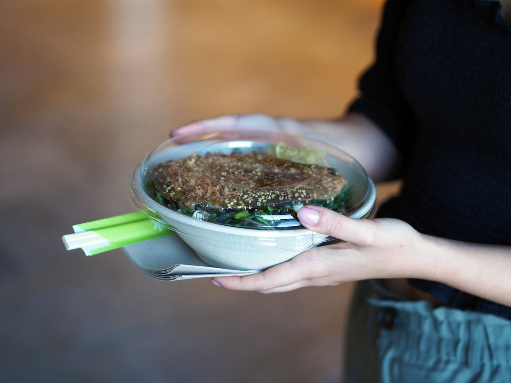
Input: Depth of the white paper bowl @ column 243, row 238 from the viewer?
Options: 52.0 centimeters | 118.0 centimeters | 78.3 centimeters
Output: 52.0 centimeters
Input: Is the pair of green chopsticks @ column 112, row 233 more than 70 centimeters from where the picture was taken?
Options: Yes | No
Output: No
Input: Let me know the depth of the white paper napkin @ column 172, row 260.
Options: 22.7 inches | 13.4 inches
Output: 22.7 inches
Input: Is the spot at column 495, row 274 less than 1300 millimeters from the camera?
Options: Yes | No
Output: Yes
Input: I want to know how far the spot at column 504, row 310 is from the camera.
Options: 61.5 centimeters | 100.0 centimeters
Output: 61.5 centimeters
